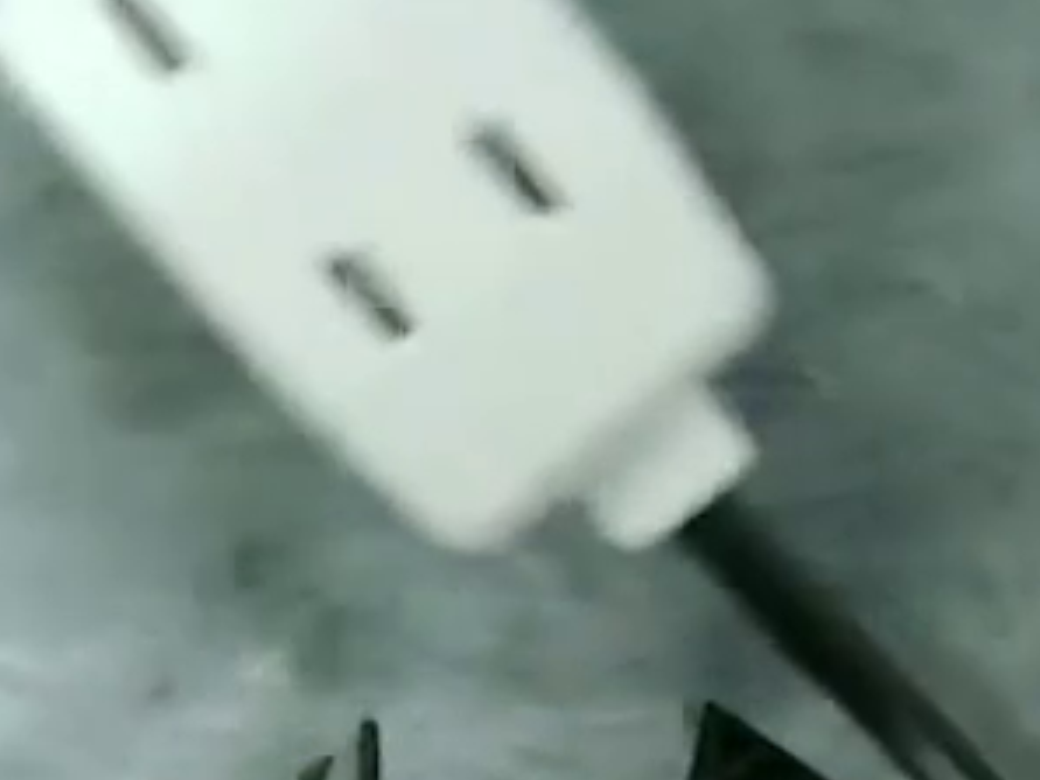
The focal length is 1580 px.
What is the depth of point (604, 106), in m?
0.098
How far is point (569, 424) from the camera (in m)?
0.103
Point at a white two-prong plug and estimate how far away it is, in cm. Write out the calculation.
Pixel: (285, 33)
Opposite edges: (217, 327), (585, 20)
Size in the image = sqrt((585 - 217)^2 + (327 - 20)^2) = 479 px
Actual size ≈ 3.1 cm
Distance = focal length * actual size / size in the image = 1580 * 3.1 / 479 = 10.2 cm
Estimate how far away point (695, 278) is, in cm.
10.1
